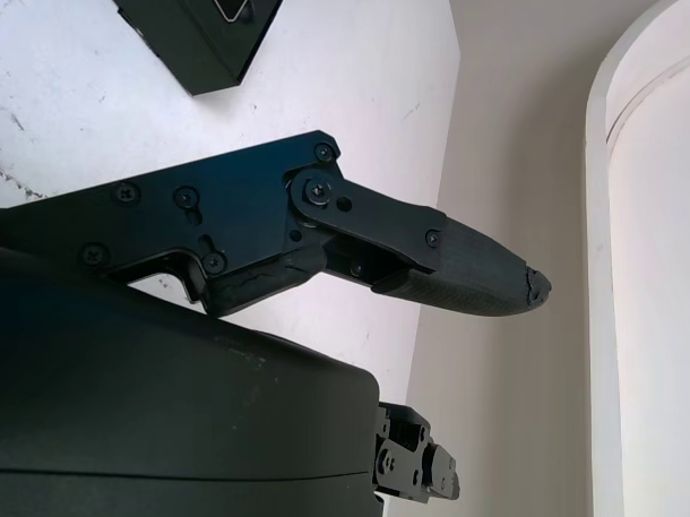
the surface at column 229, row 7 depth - 24.0 centimetres
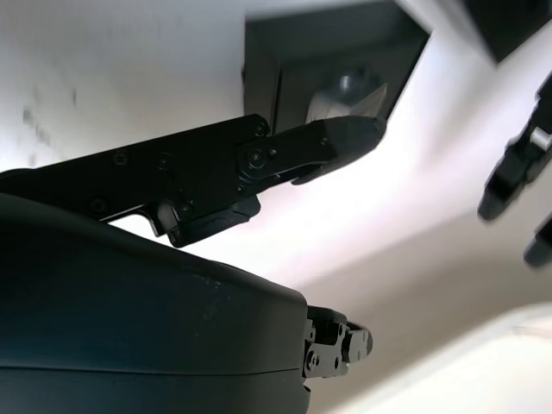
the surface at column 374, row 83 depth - 17.7 centimetres
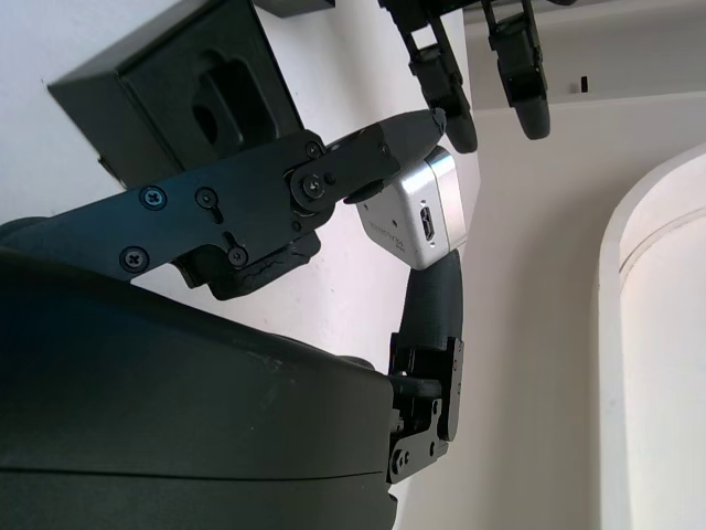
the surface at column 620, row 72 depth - 117.7 centimetres
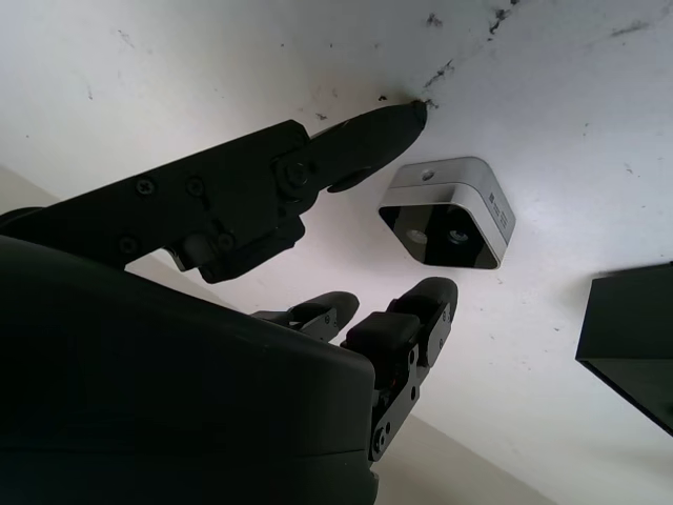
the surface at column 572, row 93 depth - 11.2 centimetres
